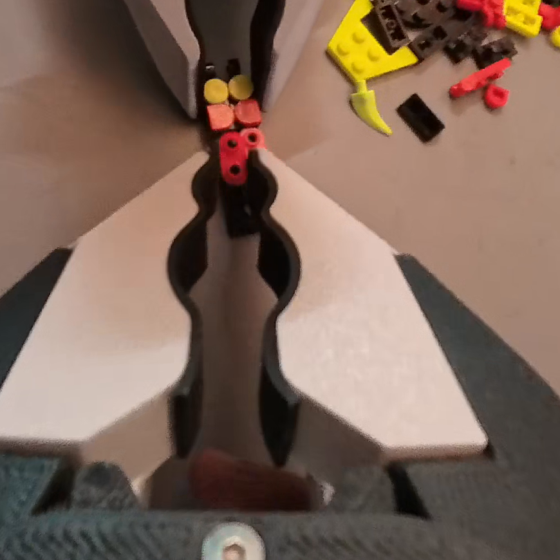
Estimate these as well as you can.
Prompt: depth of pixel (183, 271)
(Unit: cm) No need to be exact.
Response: 10

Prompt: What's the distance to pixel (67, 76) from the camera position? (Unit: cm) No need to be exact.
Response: 14

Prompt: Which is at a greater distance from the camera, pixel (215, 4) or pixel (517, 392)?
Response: pixel (215, 4)

